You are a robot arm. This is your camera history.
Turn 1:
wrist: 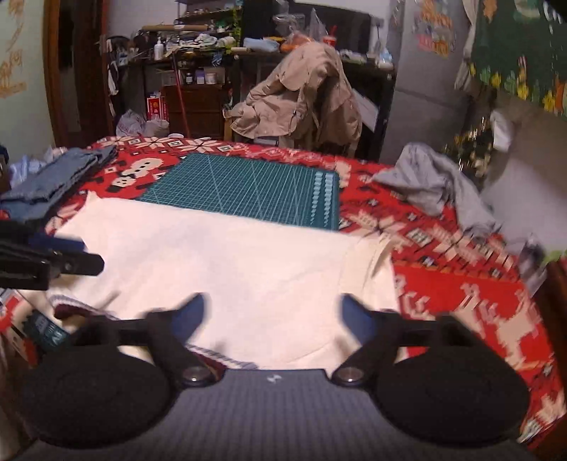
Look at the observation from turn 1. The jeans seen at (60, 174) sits 374 mm from the camera.
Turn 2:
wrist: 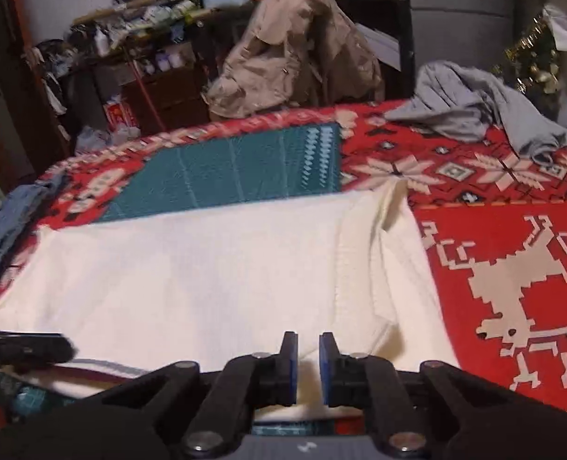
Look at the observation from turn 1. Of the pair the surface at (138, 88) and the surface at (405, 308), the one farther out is the surface at (138, 88).
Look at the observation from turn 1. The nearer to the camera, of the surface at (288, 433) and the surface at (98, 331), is the surface at (288, 433).
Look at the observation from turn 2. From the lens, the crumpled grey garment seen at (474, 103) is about 393 mm away.
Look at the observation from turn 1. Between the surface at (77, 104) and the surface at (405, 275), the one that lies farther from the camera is the surface at (77, 104).
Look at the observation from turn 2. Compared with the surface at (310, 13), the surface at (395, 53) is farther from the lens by 554 mm.
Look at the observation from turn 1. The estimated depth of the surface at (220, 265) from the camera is 259 mm.
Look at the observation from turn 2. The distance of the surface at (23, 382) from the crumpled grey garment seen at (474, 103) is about 589 mm.
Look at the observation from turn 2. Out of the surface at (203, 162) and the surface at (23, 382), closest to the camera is the surface at (23, 382).
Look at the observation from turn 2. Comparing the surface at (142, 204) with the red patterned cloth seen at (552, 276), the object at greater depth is the surface at (142, 204).
